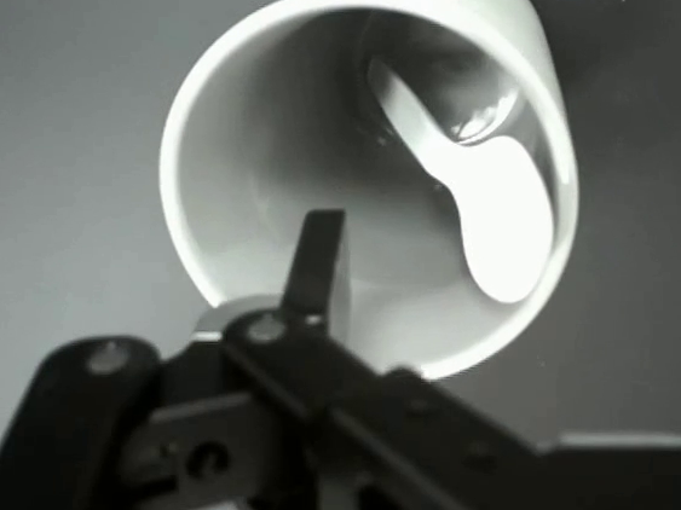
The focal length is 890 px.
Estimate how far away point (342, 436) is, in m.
0.091
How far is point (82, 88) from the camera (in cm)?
32.1
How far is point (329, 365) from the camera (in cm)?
10.6
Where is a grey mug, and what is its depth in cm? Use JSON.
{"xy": [394, 239], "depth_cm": 24.3}
